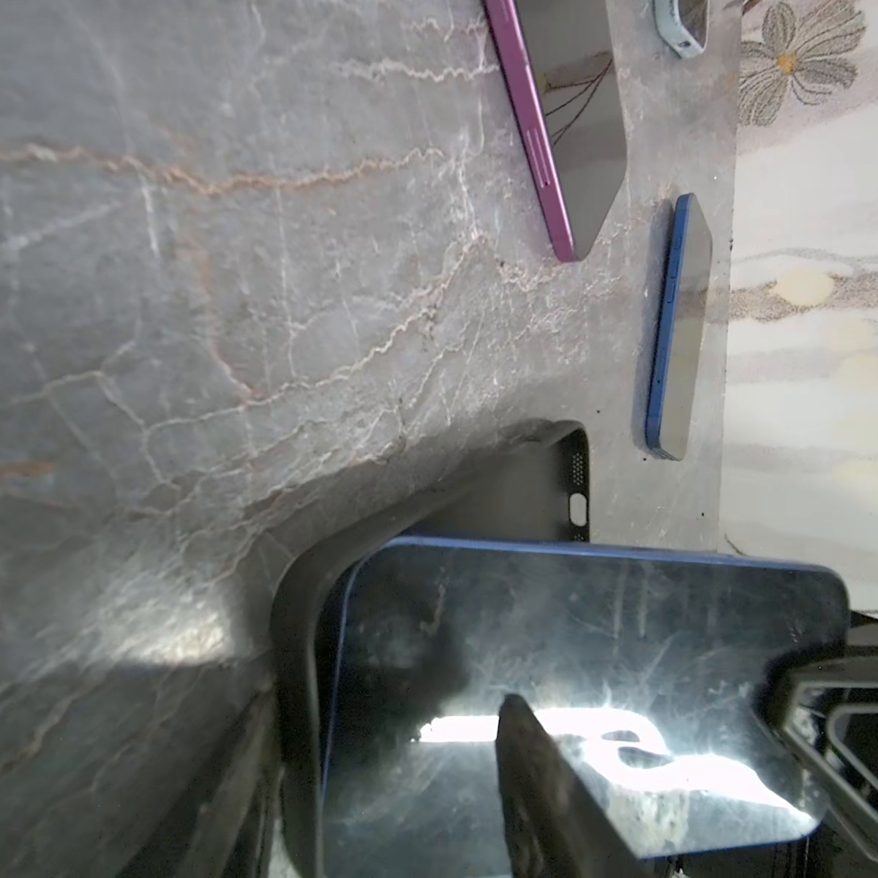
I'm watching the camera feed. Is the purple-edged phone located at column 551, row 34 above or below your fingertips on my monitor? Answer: Above.
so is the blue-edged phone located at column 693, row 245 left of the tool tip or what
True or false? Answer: False.
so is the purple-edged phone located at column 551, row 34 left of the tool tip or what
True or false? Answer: False.
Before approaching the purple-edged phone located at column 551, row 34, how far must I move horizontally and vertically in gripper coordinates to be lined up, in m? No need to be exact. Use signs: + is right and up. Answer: (0.05, 0.12)
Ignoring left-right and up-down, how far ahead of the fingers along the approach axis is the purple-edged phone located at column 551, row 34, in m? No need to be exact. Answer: 0.12
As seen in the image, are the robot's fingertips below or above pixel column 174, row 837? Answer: Above.
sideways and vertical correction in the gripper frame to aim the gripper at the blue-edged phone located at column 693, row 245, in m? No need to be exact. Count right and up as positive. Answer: (0.20, 0.05)
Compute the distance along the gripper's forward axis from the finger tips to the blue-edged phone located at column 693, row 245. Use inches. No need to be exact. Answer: 10
